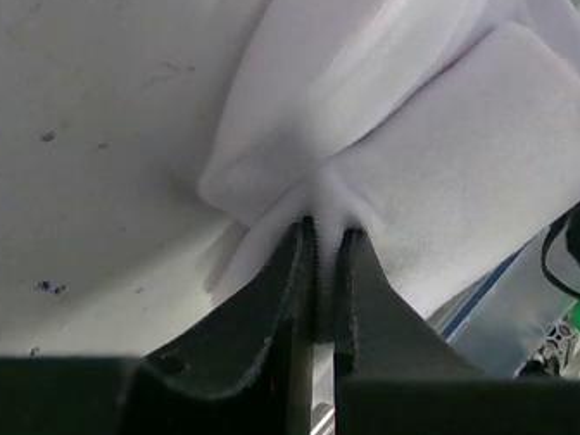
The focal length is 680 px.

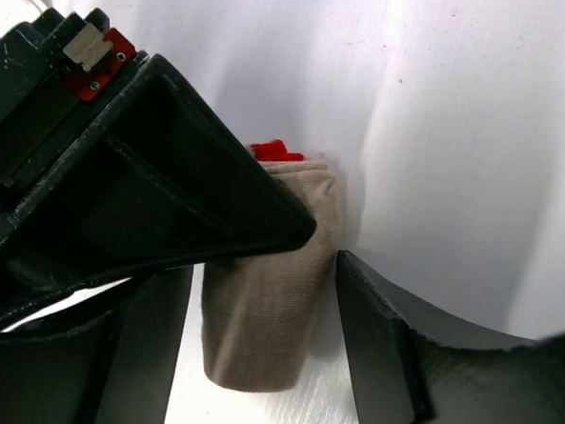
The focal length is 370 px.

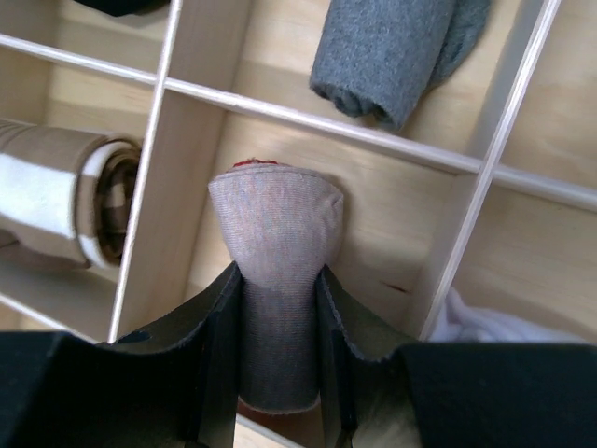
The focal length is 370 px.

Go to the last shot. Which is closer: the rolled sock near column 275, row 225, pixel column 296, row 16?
The rolled sock near column 275, row 225
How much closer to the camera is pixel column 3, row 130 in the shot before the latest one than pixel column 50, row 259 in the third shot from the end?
3.6 cm
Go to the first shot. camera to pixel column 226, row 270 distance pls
15.8 cm
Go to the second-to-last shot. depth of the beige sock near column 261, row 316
13.4 cm
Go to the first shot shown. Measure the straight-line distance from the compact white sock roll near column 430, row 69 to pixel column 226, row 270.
6.4 cm
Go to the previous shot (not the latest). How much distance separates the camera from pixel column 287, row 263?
13.5 cm
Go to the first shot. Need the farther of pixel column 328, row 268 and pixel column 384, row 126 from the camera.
Pixel column 384, row 126
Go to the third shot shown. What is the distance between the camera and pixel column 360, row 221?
15.7 cm
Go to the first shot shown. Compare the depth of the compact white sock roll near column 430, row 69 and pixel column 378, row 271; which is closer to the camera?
Pixel column 378, row 271
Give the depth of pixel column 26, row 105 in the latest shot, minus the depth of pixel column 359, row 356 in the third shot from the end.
11.0 cm
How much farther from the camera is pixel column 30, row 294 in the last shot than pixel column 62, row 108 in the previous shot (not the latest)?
7.8 cm
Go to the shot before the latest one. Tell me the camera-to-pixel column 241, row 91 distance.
20.1 cm
